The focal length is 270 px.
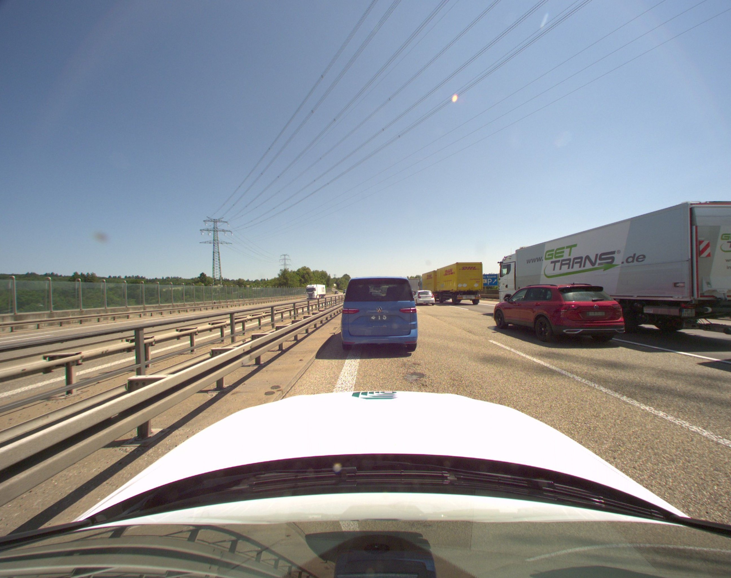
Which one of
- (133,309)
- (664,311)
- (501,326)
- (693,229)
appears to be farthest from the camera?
(133,309)

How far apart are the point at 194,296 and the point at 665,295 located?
42699mm

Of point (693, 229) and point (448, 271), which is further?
point (448, 271)

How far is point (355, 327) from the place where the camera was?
636 centimetres

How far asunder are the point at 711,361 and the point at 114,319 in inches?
1405

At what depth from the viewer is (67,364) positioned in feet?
13.5

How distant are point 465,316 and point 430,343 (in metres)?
8.17

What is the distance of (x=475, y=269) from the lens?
26.1 metres

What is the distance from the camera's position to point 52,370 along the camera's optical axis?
404cm

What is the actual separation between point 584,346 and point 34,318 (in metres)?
31.3

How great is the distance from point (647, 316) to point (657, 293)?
3.45 ft

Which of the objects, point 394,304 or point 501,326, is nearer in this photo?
point 394,304

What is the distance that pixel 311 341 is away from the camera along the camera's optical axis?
782 centimetres

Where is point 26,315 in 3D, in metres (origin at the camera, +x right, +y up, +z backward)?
(-23.48, -1.91, -18.65)

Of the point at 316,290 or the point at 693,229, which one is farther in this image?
the point at 316,290

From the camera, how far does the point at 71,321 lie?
2132cm

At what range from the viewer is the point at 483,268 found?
26063 mm

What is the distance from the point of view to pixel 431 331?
32.0ft

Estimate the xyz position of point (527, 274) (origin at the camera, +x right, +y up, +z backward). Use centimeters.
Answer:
(806, 65, -1408)

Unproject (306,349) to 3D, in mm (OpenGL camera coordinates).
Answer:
(-1580, -1512, -6731)

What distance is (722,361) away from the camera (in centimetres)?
552

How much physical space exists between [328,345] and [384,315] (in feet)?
7.02

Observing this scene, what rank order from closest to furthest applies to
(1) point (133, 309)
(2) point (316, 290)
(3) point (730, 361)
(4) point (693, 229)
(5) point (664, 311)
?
(3) point (730, 361) < (4) point (693, 229) < (5) point (664, 311) < (1) point (133, 309) < (2) point (316, 290)
